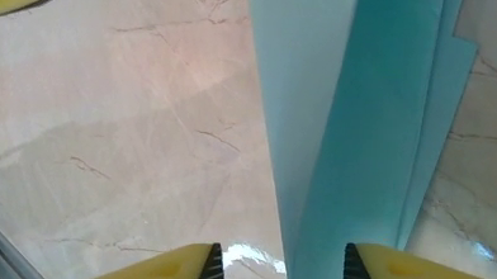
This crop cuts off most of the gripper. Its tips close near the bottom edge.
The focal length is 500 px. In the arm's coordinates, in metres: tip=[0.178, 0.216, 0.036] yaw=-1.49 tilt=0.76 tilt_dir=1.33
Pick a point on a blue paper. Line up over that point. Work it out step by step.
Blue paper: at (438, 128)
Where the gripper would land: (364, 213)
Error right in the image ≈ 0.015 m
Error up in the image ≈ 0.024 m
Image right, in the arm's axes = (cos(yaw), sin(yaw)) = (cos(-1.49), sin(-1.49)) = (0.081, -0.997)
Image up, in the arm's axes = (-sin(yaw), cos(yaw)) = (0.997, 0.081)
Move = error right × image right + error up × image up = 0.015 × (0.081, -0.997) + 0.024 × (0.997, 0.081) = (0.025, -0.013) m
Goal = tip + move = (0.178, 0.216) + (0.025, -0.013) = (0.203, 0.203) m
Length of the move = √(0.025² + (-0.013)²) = 0.028 m
Lined up to begin with (within 0.02 m)? 0.028 ≥ 0.02, so no
